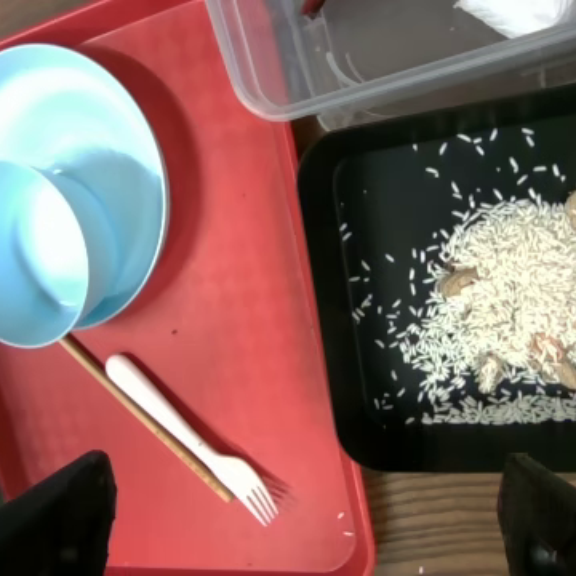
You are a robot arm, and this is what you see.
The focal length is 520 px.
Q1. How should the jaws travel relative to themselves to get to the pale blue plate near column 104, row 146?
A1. left: 13.2 cm; up: 1.5 cm; forward: 27.1 cm

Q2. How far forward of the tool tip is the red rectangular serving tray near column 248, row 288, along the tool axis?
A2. about 22.9 cm

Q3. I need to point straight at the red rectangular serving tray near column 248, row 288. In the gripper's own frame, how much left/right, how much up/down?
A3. left: 3.8 cm; down: 6.7 cm

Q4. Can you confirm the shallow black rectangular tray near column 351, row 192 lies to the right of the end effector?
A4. yes

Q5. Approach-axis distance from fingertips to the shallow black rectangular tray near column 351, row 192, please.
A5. about 22.4 cm

